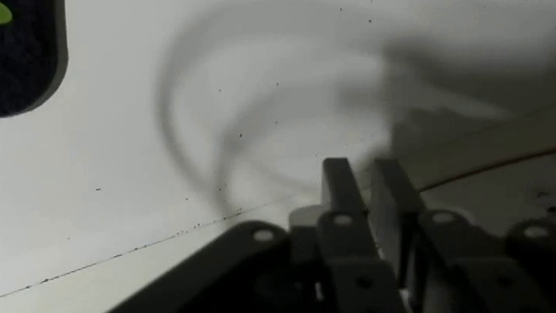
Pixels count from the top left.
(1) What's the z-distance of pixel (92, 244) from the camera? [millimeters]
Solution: 336 millimeters.
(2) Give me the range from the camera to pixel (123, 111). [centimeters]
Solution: 29.9 centimeters.
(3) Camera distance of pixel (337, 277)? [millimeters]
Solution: 101 millimeters.
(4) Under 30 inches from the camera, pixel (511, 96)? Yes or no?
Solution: Yes.
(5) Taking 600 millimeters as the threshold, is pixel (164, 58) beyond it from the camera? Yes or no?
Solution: No.
